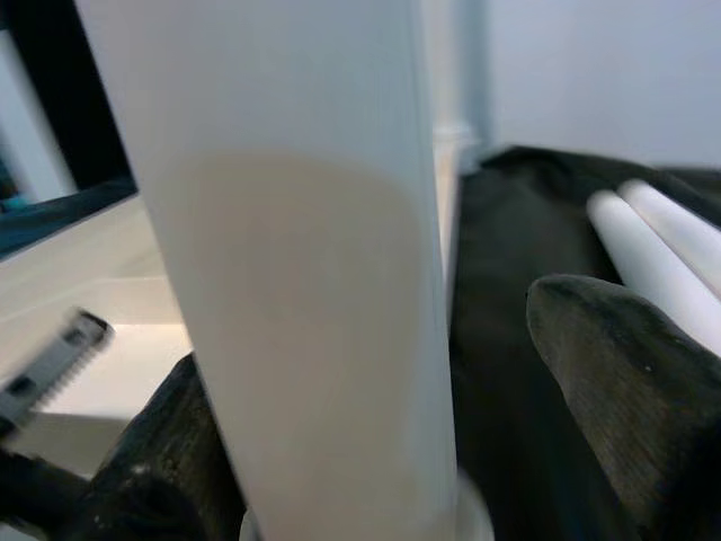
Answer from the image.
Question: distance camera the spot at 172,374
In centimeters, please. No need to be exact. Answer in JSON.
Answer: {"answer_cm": 7}

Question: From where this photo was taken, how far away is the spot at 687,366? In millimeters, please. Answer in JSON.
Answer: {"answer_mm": 61}

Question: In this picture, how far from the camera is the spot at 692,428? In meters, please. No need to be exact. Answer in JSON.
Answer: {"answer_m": 0.06}

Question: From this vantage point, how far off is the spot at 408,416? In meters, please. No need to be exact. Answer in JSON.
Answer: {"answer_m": 0.06}

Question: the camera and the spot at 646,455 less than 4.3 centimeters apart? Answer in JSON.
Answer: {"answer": false}

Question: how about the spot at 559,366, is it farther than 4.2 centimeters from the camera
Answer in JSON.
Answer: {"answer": true}

